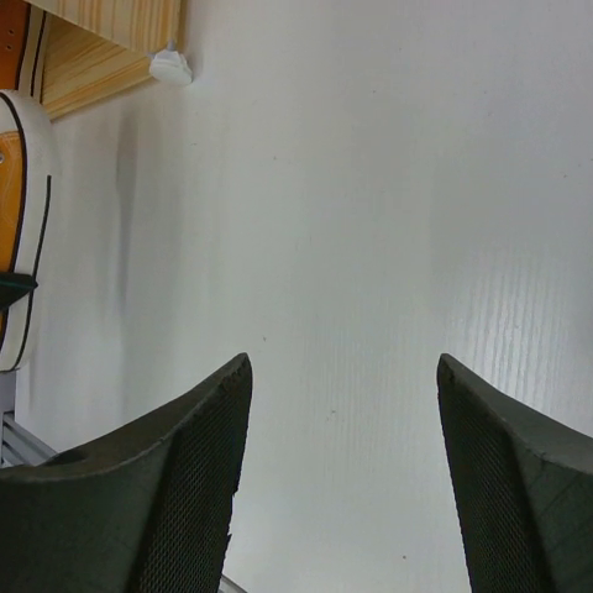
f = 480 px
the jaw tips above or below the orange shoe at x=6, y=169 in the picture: Below.
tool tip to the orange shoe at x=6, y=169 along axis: 264 millimeters.
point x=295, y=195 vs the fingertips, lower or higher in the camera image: Higher.
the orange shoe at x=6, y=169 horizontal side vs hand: Left.
